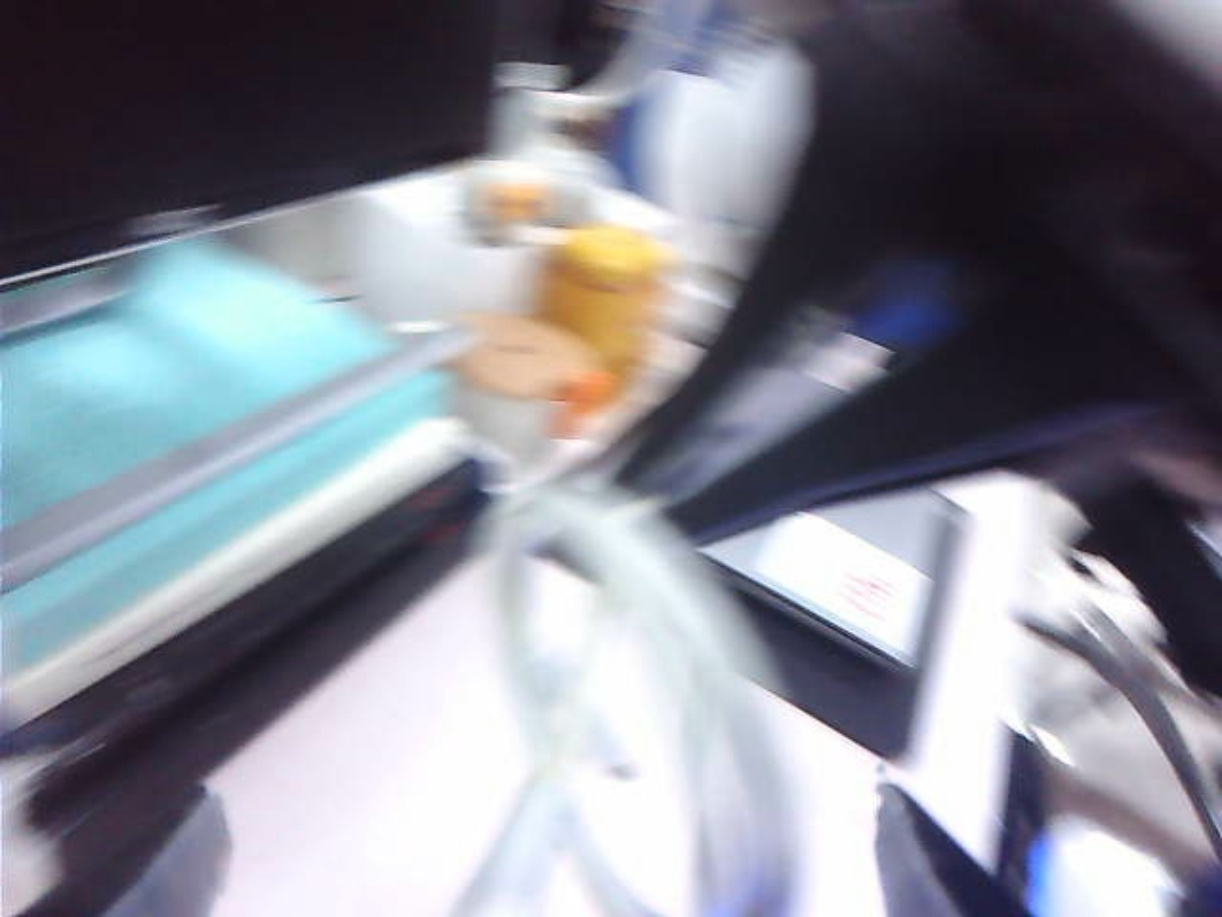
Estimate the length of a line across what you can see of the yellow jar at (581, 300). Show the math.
Actual size ≈ 9.0 cm
Opposite edges: (542, 292), (654, 316)
Size in the image = √((654 - 542)² + (316 - 292)²) = 115 px
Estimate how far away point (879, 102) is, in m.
0.116
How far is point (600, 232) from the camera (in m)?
0.633
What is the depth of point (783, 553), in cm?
56.8
